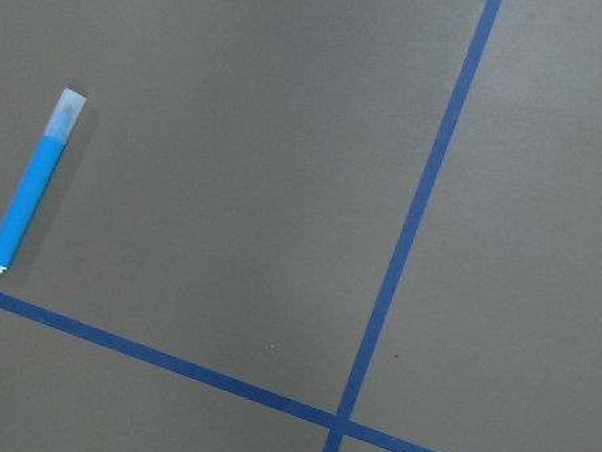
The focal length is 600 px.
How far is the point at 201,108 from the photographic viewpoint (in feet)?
1.40

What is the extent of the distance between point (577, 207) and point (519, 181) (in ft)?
0.15

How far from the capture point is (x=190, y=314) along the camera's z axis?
41.4 cm

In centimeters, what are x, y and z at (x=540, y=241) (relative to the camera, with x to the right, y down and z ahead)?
(16.6, 1.1, 40.9)

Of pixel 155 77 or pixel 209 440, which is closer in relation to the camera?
pixel 209 440

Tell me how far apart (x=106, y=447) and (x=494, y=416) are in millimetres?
264

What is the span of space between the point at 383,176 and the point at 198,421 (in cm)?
21.0

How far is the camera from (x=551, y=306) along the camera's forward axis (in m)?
0.40

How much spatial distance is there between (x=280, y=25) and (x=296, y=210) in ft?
0.43

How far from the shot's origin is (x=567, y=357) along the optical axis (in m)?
0.40

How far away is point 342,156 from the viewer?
1.379ft

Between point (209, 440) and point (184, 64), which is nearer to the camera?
point (209, 440)

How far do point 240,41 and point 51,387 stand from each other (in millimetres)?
271

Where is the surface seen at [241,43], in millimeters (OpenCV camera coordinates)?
(-41, -128, 431)

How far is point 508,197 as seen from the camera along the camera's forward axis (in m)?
0.41

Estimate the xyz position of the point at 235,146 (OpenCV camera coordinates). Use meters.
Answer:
(-0.045, -0.055, 0.424)

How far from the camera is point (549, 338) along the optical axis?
0.40 meters

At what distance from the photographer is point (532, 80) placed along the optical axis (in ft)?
1.38

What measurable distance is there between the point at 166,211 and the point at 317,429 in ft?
0.60

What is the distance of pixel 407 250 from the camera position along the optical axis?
0.41 metres
